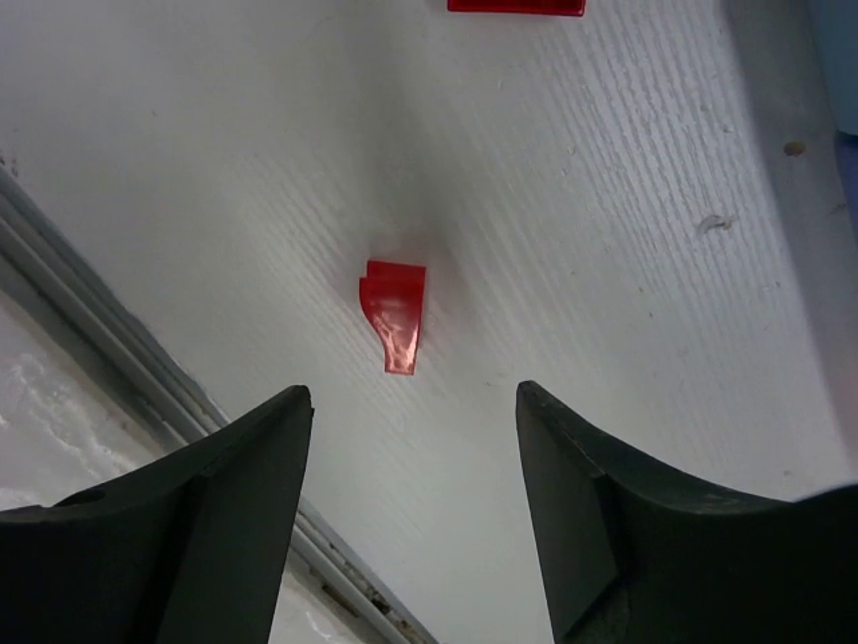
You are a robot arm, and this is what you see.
Going by the picture, should the metal rail @ (122, 337) be shifted right or left to make it less off-centre?
=> right
With a barrier placed midway between the metal rail @ (122, 337) and the small red wedge @ (396, 311), which side of it in the image, left or right, would the arm reach to grab the small red wedge @ (396, 311)?
=> right
